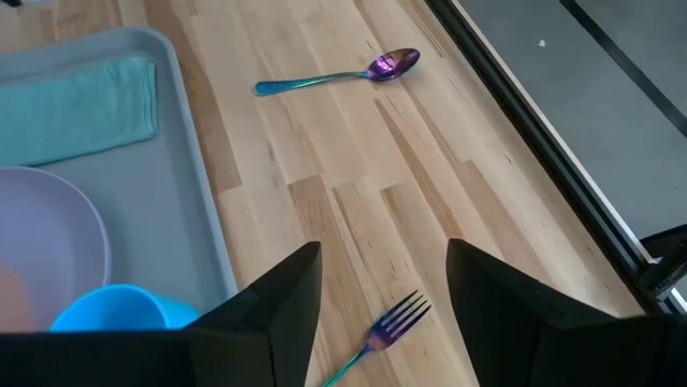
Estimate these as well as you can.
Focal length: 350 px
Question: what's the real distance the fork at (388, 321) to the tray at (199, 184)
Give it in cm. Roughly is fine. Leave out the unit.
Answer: 24

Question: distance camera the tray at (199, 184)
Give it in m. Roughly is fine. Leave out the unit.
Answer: 0.36

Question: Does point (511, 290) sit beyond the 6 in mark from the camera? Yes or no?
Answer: no

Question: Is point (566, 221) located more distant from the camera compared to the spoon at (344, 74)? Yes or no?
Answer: no

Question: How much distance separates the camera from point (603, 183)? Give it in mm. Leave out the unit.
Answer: 1324

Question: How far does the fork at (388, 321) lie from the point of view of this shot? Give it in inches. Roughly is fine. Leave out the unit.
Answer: 13

